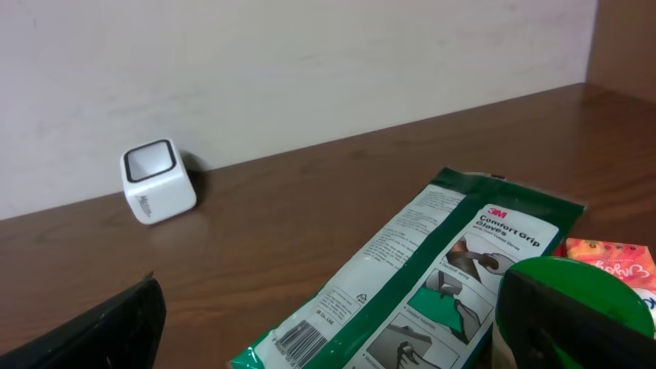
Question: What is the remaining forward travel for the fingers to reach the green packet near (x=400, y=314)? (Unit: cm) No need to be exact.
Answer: Estimated 12cm.

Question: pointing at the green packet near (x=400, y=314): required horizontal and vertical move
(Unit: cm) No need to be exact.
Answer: Correction is 6cm to the right and 12cm down.

